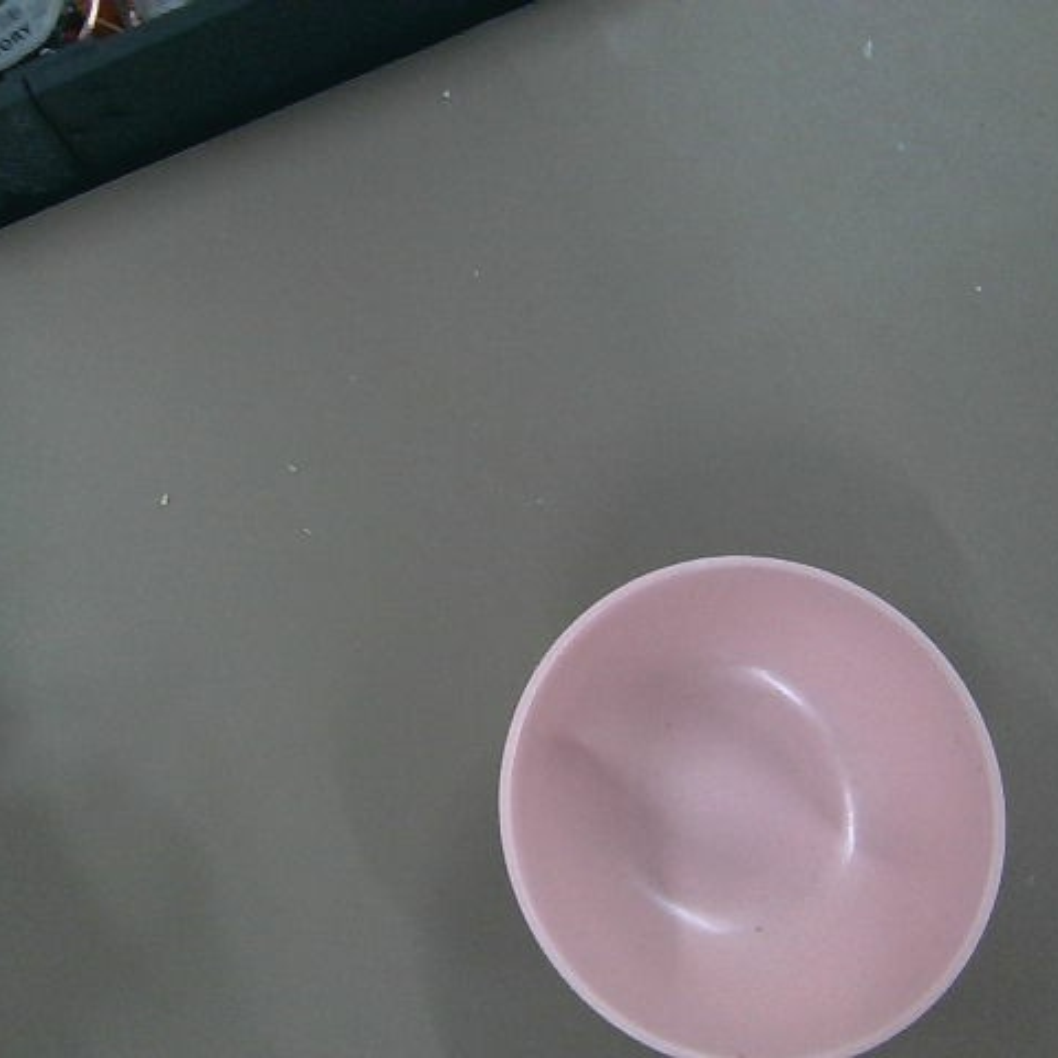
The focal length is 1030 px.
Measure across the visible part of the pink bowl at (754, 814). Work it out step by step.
Real size ~ 13.7 cm
Opposite edges: (501, 807), (1003, 807)
Size in the image = 1003 - 501 = 502 px
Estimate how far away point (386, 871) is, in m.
0.33
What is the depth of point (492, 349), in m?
0.37
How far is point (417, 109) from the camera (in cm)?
39.5
